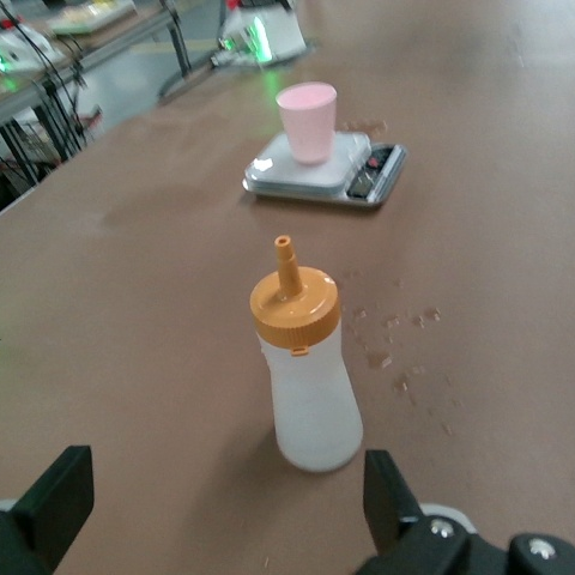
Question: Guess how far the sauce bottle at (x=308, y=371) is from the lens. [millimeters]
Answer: It's roughly 289 millimeters from the lens.

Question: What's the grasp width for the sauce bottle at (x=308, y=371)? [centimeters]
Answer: 4.8 centimeters

